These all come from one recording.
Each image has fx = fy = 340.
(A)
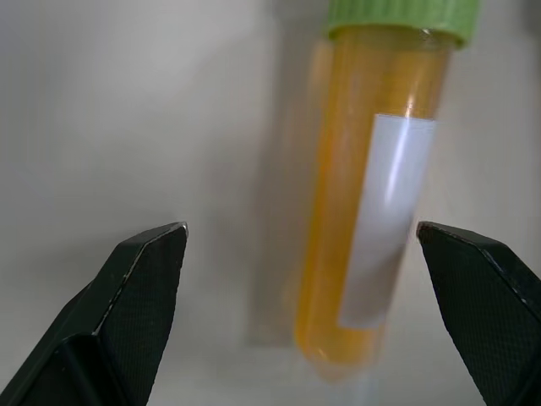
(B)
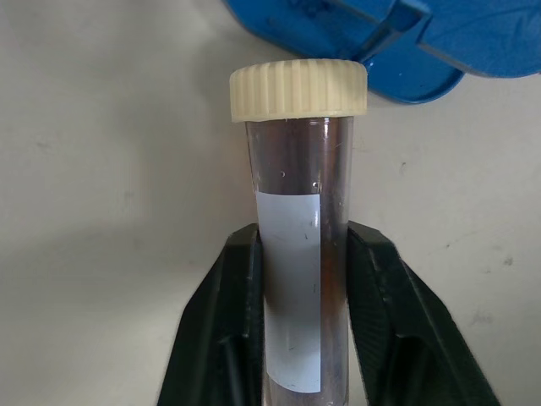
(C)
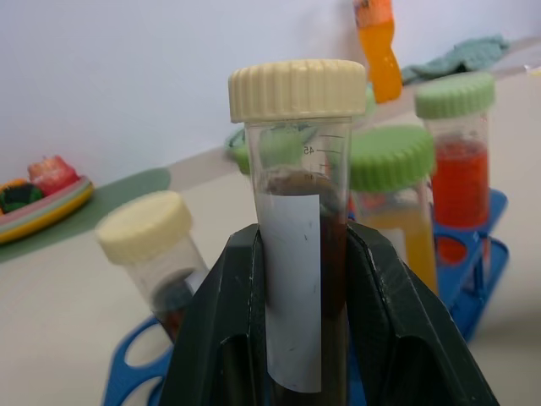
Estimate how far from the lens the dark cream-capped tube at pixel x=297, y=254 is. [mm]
Approximately 79 mm.
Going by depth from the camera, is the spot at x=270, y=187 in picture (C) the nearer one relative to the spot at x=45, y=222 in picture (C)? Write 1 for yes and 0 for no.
1
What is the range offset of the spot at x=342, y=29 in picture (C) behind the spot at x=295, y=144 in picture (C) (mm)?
Depth difference is 556 mm.
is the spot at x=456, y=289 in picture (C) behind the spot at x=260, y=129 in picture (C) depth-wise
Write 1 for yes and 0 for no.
1
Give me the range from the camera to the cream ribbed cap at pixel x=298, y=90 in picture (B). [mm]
Close to 71 mm.
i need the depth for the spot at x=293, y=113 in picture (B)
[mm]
73 mm or so.
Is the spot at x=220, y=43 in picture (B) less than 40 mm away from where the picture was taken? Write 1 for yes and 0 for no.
0
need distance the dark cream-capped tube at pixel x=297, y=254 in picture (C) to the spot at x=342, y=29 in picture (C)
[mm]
It's about 662 mm.
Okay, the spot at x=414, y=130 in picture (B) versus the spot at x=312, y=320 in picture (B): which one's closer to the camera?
The spot at x=312, y=320 in picture (B), it seems.
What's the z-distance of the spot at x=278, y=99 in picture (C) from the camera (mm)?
Looks like 72 mm.
